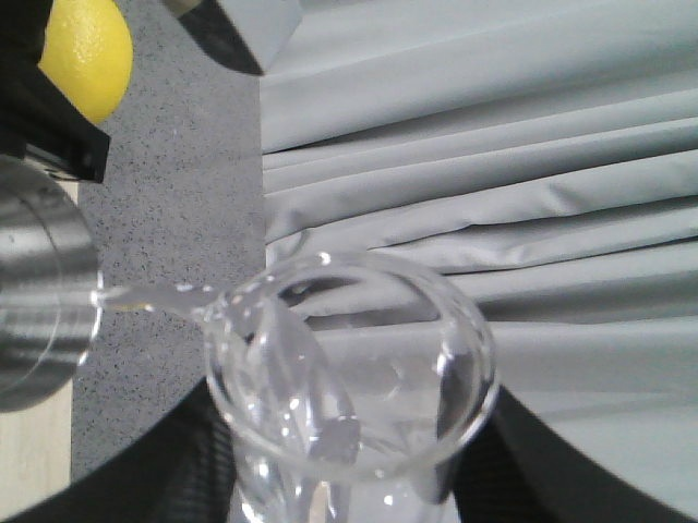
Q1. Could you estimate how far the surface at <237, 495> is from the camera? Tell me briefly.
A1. The surface at <237, 495> sits 114 millimetres from the camera.

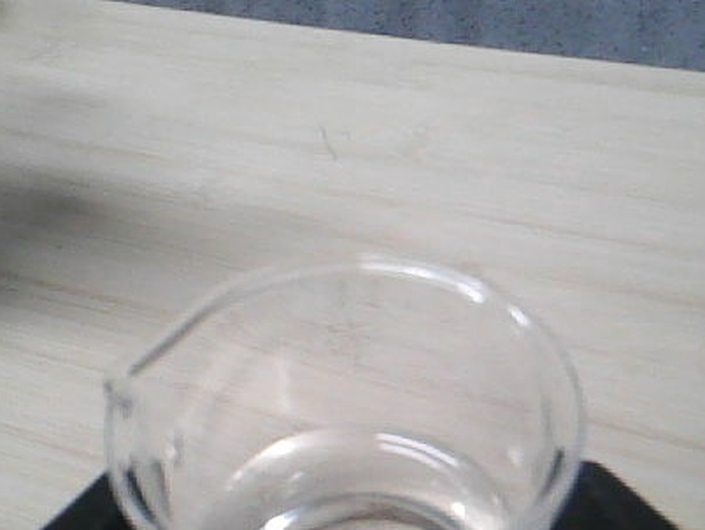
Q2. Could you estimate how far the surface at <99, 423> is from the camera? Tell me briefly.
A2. The surface at <99, 423> sits 170 millimetres from the camera.

